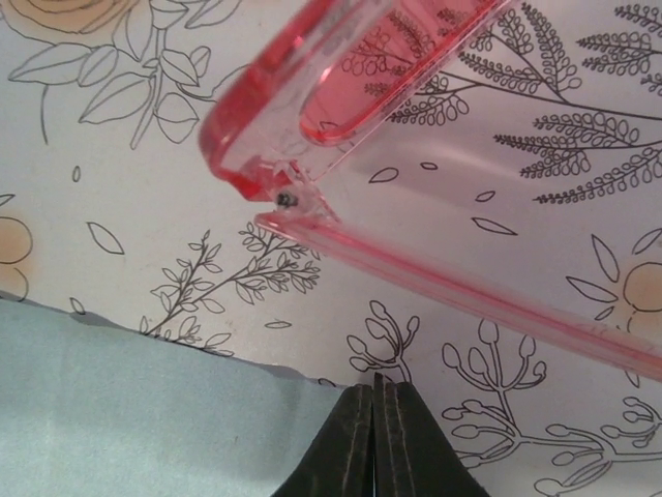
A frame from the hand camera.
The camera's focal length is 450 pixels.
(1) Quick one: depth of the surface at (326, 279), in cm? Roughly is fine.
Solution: 9 cm
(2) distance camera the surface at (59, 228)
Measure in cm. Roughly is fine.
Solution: 10 cm
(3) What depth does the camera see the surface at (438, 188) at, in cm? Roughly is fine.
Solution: 9 cm
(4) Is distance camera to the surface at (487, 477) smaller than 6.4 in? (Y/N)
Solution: Y
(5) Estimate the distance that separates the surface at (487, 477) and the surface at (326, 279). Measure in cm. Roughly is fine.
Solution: 6 cm
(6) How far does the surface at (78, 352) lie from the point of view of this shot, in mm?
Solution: 108 mm
